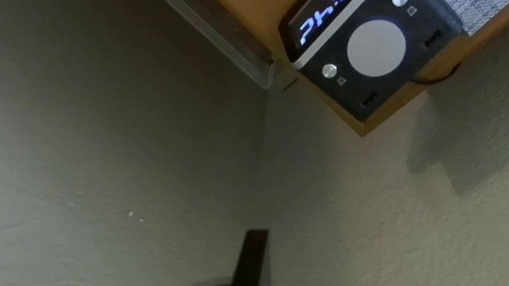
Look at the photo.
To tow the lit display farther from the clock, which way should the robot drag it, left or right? Left.
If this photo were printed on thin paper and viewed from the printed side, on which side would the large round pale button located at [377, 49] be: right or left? Right.
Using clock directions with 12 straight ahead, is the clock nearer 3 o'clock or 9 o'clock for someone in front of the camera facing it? 9 o'clock.
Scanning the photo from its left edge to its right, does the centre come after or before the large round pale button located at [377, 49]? Before.
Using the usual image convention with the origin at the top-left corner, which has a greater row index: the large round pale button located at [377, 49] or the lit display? The large round pale button.
